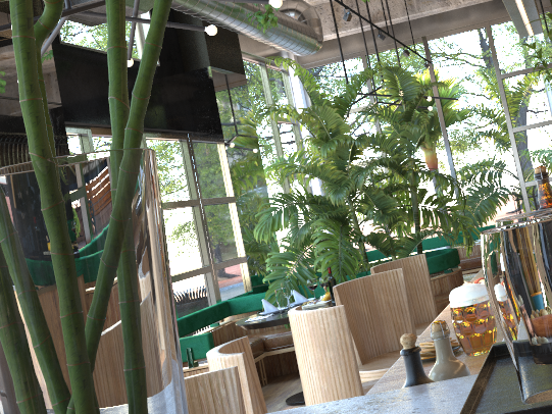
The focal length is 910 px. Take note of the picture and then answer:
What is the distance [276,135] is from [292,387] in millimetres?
4823

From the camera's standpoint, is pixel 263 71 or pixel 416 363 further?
pixel 263 71

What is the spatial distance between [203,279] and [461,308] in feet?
24.9

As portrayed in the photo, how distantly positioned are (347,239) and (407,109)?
1.53 meters

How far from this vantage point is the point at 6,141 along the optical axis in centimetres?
627

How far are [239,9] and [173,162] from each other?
174cm

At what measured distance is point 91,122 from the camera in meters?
7.90

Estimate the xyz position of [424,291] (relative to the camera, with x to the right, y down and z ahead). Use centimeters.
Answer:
(91, 52, 556)

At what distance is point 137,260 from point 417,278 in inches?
189

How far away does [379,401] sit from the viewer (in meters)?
1.29

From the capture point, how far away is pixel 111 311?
0.88m

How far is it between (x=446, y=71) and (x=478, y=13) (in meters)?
0.98

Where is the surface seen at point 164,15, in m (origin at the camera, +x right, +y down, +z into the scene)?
(-0.11, -0.19, 0.93)

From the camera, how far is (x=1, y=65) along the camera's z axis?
6360mm

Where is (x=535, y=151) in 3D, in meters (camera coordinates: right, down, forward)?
(3.73, -0.77, 12.79)

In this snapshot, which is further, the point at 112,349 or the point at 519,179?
the point at 519,179

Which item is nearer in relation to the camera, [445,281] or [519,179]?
[445,281]

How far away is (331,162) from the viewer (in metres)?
9.91

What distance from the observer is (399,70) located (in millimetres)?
9931

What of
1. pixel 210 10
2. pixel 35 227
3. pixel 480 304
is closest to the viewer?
pixel 35 227

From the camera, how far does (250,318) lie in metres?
7.90

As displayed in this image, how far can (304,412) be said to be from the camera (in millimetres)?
1347

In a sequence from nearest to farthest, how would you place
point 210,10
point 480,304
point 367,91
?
point 480,304
point 210,10
point 367,91
